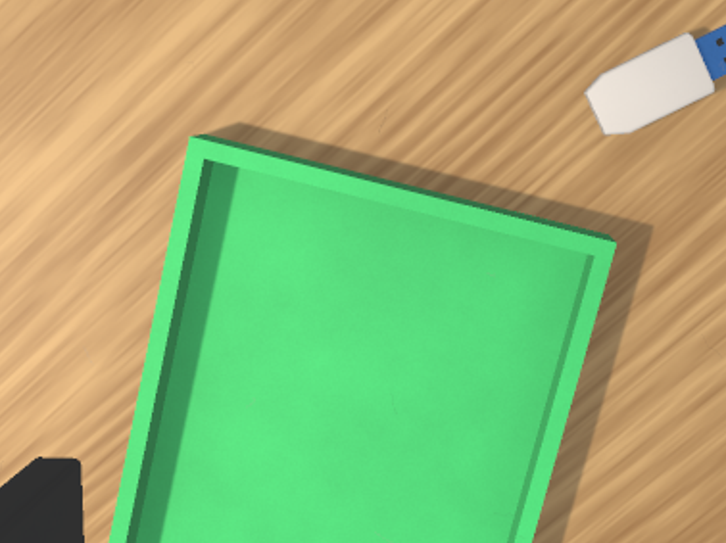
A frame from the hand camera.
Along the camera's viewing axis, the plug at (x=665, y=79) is 26 cm out.
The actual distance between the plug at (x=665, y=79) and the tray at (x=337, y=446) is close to 14 cm.
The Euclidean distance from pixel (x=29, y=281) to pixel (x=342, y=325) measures 9 cm.
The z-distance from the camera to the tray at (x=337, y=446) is 29 cm.
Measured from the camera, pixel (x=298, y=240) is 28 cm away.
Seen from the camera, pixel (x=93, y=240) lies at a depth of 29 cm.
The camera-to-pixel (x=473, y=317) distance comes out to 28 cm.
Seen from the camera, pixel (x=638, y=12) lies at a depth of 27 cm.
